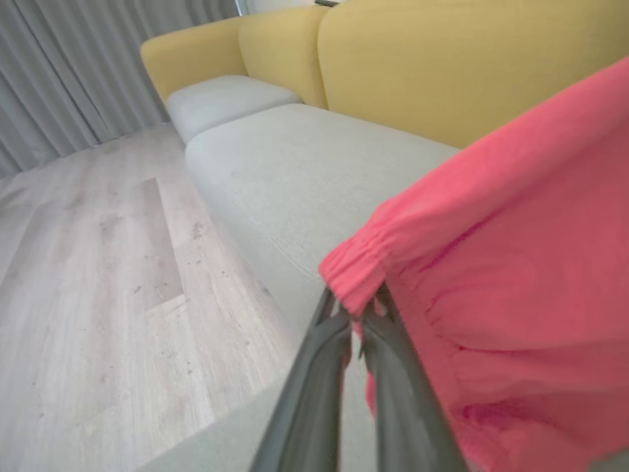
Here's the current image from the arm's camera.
Report the depth value at point [272, 178]. (Unit: centimetres) Leave out the unit. Answer: 84.3
What's the straight distance from point [229, 341] over to point [148, 120] in centimetres? Leave out the unit. Answer: 292.2
Which has the larger depth value, point [38, 391] or point [148, 120]? Answer: point [148, 120]
Estimate how far from the lens point [35, 395] is. (Unit: centimetres) Leave out the unit. Answer: 93.2
ok so point [113, 280] and point [229, 341], which one is further away from the camera in this shot Answer: point [113, 280]
